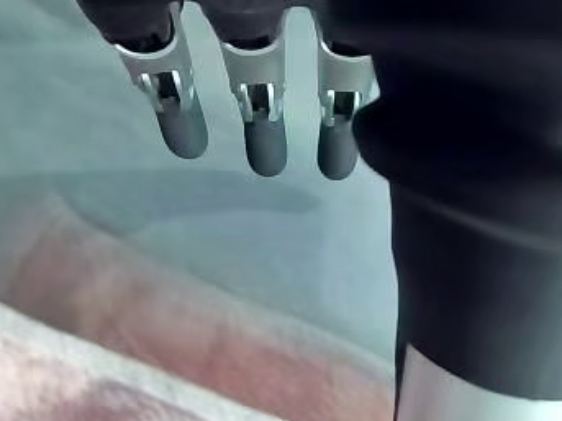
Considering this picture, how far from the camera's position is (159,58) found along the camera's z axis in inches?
5.67

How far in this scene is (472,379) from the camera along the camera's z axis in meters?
0.05

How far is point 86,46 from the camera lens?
184 mm

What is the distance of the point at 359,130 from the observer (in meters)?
0.06

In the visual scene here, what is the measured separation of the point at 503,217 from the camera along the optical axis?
4.4 cm

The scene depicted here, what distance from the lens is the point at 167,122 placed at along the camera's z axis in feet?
0.56

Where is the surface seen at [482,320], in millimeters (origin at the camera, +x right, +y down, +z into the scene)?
(22, 12, 51)

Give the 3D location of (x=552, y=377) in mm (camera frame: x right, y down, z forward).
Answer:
(30, 18, 50)

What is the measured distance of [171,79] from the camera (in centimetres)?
15.6

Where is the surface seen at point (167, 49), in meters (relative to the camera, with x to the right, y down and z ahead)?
(-0.029, -0.043, 0.141)

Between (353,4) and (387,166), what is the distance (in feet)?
0.05

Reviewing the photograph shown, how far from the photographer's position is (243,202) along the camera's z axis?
0.553 feet

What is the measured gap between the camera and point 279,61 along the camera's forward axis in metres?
0.16
